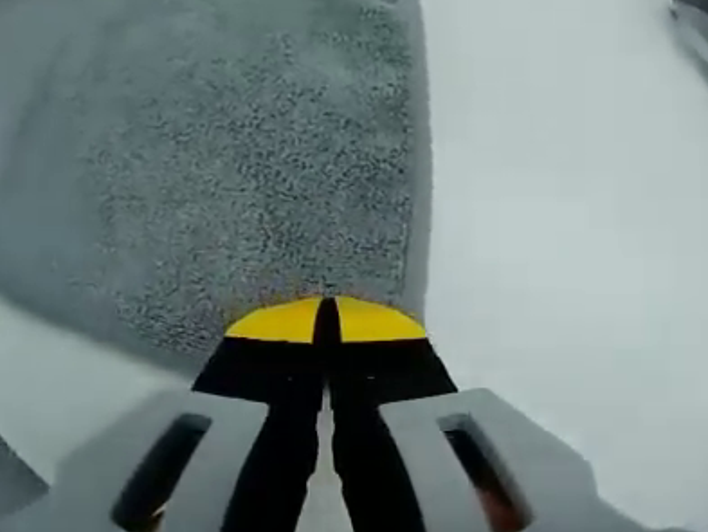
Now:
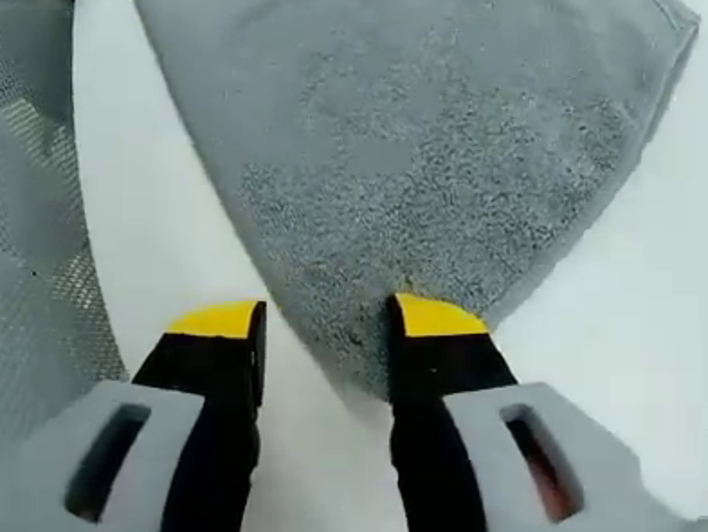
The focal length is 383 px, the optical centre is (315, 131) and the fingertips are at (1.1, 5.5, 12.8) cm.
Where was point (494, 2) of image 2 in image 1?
out of view
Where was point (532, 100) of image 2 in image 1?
[299, 54]
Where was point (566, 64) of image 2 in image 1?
out of view
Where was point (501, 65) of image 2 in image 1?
[251, 44]
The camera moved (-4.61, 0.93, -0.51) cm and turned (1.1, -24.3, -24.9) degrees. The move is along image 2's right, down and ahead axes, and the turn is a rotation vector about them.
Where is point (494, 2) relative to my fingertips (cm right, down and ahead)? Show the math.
Same point in image 1: out of view, so can't triangulate
Depth by eye ~ 19.3 cm
Right of the camera ~ 10.2 cm
Down from the camera ~ -7.4 cm
Offset = (right, down, depth) - fingertips = (10.2, -7.4, 19.3) - (1.1, 5.5, 12.8) = (9.1, -12.9, 6.5) cm
If I closed now, would that point be between the fingertips? no
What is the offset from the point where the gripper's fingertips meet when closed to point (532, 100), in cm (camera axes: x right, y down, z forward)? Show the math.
Same point in image 1: (299, 54)
Lens distortion: too large to triangulate
Depth by eye ~ 15.8 cm
Right of the camera ~ 10.1 cm
Down from the camera ~ -1.5 cm
Offset = (right, down, depth) - fingertips = (10.1, -1.5, 15.8) - (1.1, 5.5, 12.8) = (9.0, -7.0, 3.0) cm
If I closed now, would that point be between the fingertips? no
